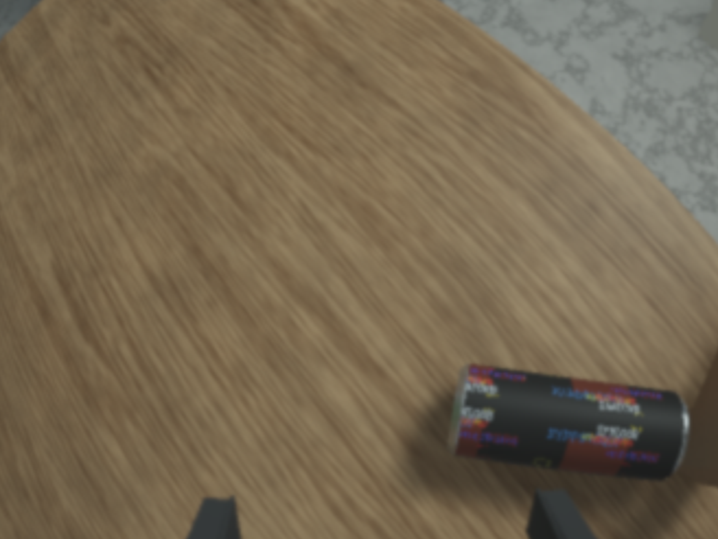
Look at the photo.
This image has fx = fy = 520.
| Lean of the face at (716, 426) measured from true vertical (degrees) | 0° |
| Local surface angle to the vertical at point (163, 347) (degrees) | 90° |
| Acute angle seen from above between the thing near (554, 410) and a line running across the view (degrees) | 10° |
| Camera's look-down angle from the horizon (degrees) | 70° |
